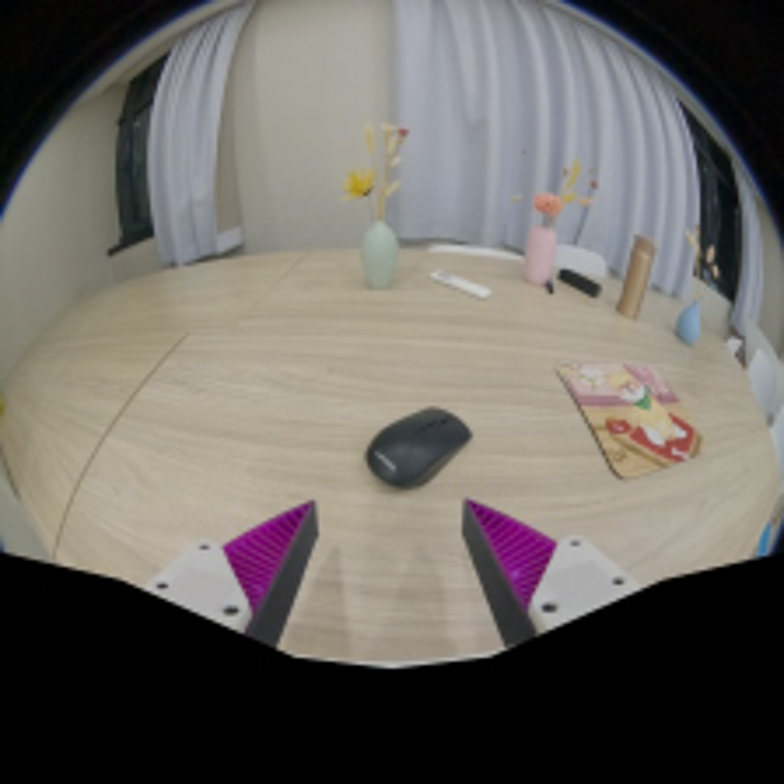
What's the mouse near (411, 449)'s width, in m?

About 0.056 m.

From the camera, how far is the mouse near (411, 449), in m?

It's 0.261 m away.

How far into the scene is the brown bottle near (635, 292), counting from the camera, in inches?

About 20.7 in from the camera.

